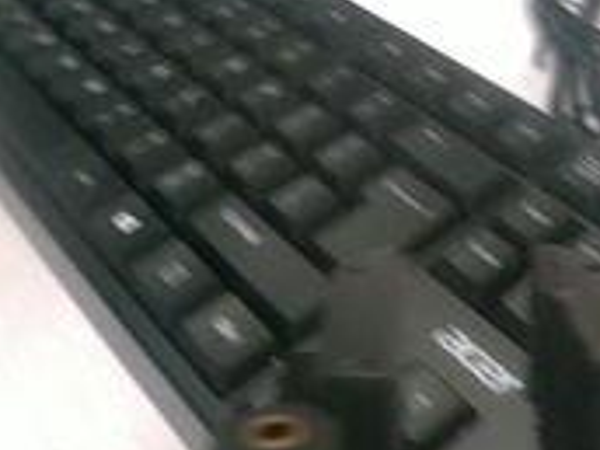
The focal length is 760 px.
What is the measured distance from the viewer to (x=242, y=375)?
0.551ft

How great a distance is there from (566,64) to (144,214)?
150 millimetres

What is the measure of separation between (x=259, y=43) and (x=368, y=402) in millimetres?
194

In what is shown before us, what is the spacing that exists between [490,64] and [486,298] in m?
0.12

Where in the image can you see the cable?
(587,29)

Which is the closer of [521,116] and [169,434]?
[169,434]

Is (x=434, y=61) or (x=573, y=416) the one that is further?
(x=434, y=61)

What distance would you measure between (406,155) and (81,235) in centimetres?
8.8

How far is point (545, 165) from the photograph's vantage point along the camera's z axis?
19.8 cm

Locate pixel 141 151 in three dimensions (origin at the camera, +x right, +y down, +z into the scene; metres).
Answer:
(-0.044, -0.020, 0.222)

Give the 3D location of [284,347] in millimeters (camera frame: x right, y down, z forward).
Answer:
(-3, 28, 173)

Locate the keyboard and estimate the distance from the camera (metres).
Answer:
[238,144], 0.219 metres

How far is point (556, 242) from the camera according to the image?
0.588 ft

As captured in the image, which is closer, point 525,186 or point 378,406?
point 378,406

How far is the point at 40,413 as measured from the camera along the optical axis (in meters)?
0.19

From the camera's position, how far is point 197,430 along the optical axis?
0.17m

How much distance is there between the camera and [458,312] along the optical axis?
6.76 inches

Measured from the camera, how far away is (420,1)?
0.30 metres

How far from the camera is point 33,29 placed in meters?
0.28
